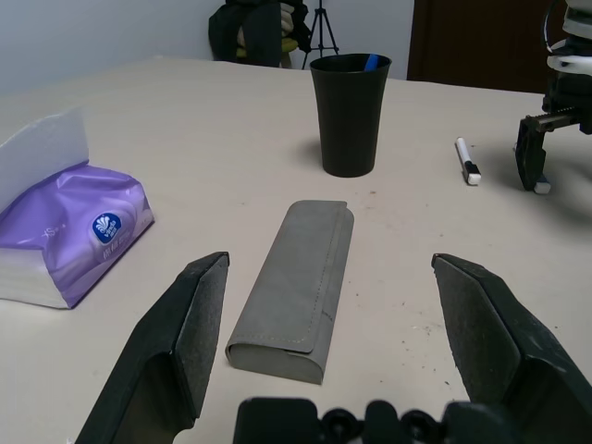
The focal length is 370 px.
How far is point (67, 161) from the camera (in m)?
0.30
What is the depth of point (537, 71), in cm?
180.1
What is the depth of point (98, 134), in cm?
57.3
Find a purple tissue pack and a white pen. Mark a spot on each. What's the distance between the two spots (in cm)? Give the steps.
Purple tissue pack: at (72, 215), depth ≈ 27.7 cm
White pen: at (472, 173), depth ≈ 36.7 cm
Difference in the image plane ≈ 35.2 cm
Depth difference = 36.7 − 27.7 = 9.0 cm
Distance = √(difference in the image plane² + depth difference²) = √(35.2² + 9.0²) = 36.3 cm
